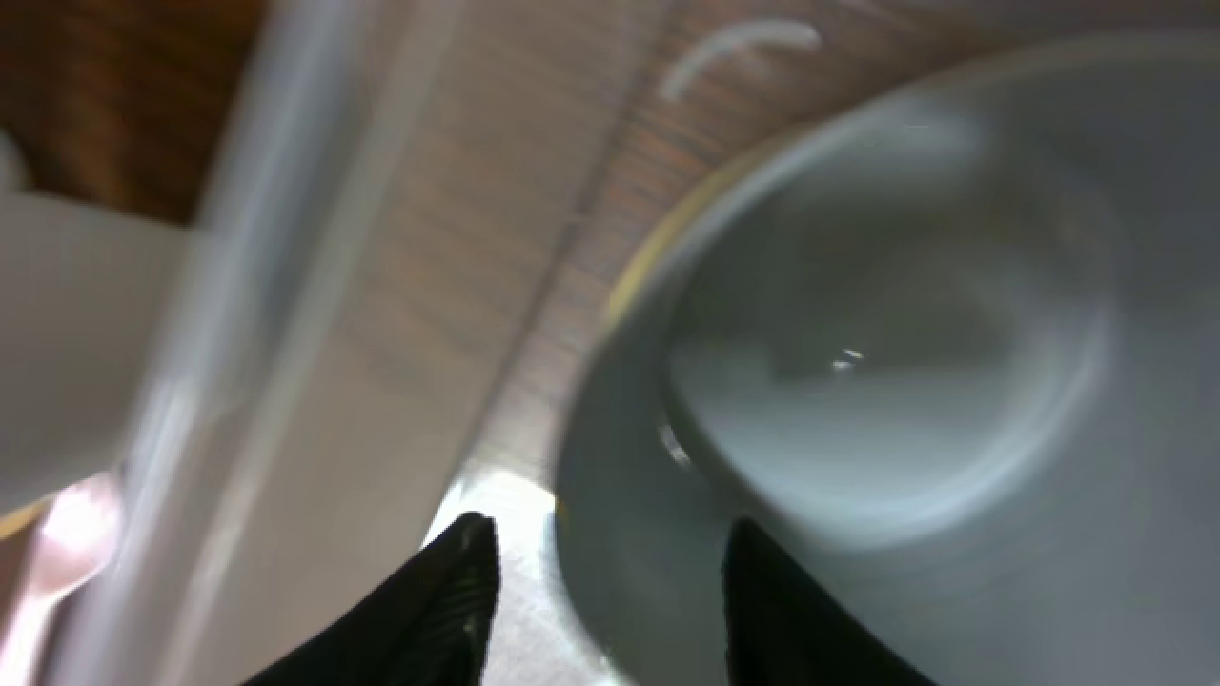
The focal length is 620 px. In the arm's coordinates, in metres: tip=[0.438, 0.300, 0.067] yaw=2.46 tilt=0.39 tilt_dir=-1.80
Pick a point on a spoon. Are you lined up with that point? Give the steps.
Spoon: at (73, 544)
Going straight down, the gripper lands at: (644, 470)
Offset right in the image: about -0.194 m
Offset up in the image: about -0.042 m
Image right, in the arm's axes = (cos(yaw), sin(yaw)) = (cos(2.46), sin(2.46)) = (-0.777, 0.630)
Image up, in the arm's axes = (-sin(yaw), cos(yaw)) = (-0.630, -0.777)
Move = offset right * image right + offset up * image up = -0.194 * (-0.777, 0.630) + (-0.042) * (-0.630, -0.777) = (0.177, -0.090) m
Target = tip + move = (0.438, 0.300) + (0.177, -0.090) = (0.615, 0.210) m
Distance to move = sqrt(0.177^2 + (-0.090)^2) = 0.199 m
Lined up (within 0.02 m)? 0.199 >= 0.02, so no
